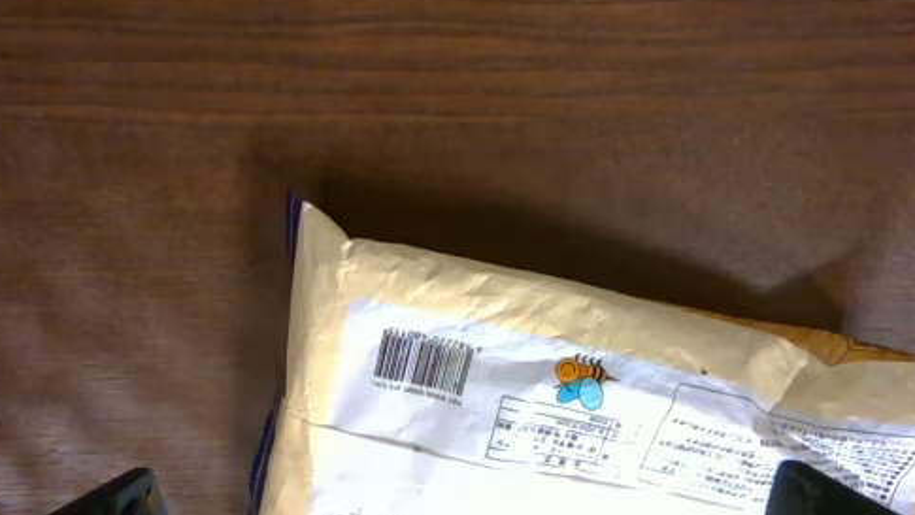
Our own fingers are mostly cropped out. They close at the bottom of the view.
- finger-to-barcode at (421, 359) gap: 7.3 cm
